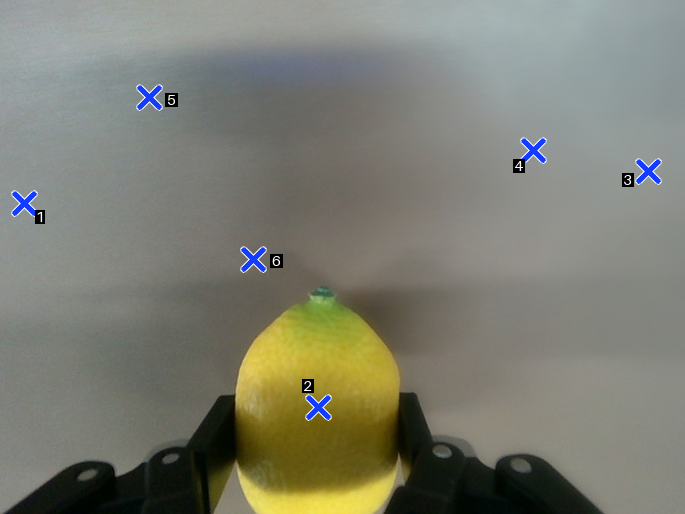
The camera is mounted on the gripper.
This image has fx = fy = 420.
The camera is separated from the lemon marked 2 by 4.7 inches.
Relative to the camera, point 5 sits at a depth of 6.3 inches.
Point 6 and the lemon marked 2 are 3.3 inches apart.
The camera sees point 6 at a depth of 7.2 inches.
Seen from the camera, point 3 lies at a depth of 5.8 inches.
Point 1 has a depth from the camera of 7.3 inches.
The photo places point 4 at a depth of 5.9 inches.
